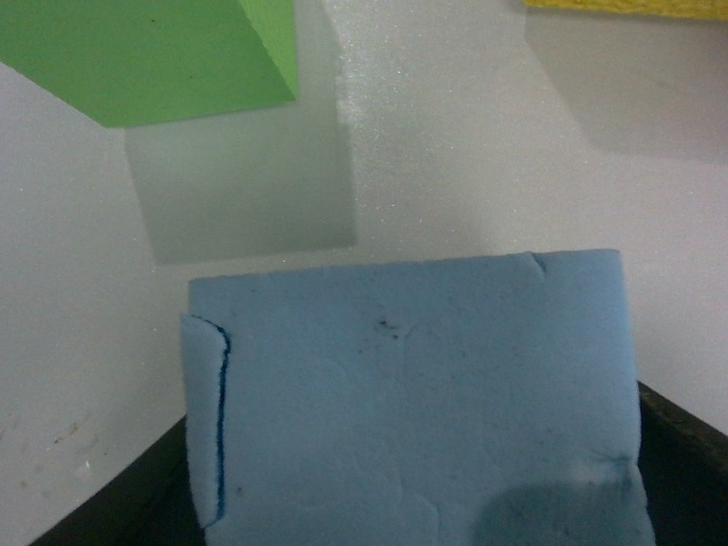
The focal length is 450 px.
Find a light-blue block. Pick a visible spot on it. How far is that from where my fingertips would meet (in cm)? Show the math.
Where the fingertips would meet: pixel (400, 380), depth ≈ 10.0 cm
Light-blue block: pixel (446, 403), depth ≈ 6.1 cm
Ahead = object depth - fingertip depth = 6.1 - 10.0 = -3.9 cm
Right of the fingertips ≈ 0.3 cm
Down from the fingertips ≈ -0.6 cm
Total distance = sqrt(ahead^2 + right^2 + down^2) = sqrt((-3.9)^2 + 0.3^2 + (-0.6)^2) = 4.0 cm
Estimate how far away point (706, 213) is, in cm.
12.0
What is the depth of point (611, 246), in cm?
12.3
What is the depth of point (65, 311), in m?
0.142
